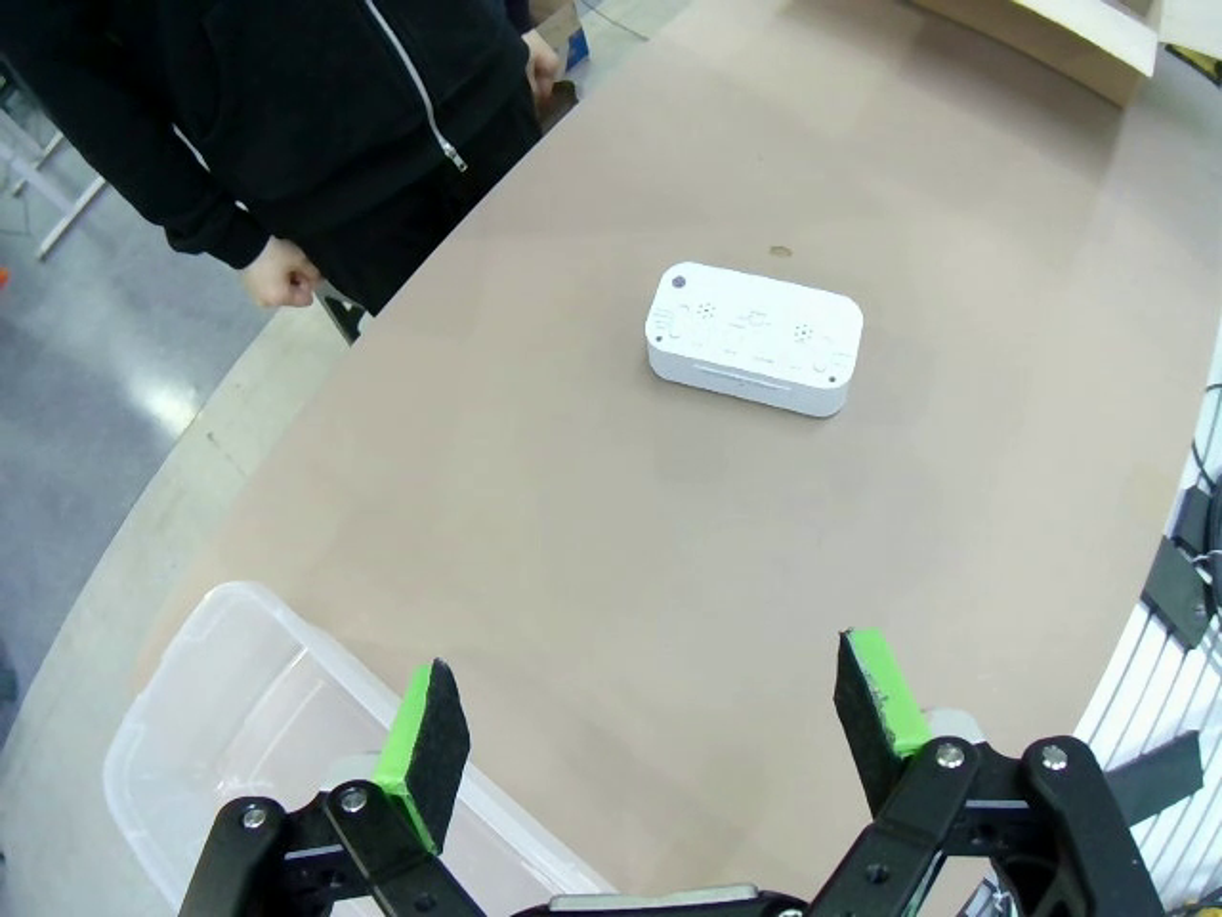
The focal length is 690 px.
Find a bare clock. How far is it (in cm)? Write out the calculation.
Position in the image: (753, 339)
Edge pixels: (647, 312), (857, 364)
Size in the image = √((857 − 647)² + (364 − 312)²) = 216 px
True size ≈ 13.8 cm
Distance = focal length × true size / size in the image = 690 × 13.8 / 216 = 44.1 cm
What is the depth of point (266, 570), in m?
0.48
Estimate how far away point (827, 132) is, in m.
0.52
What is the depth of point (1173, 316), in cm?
42.5
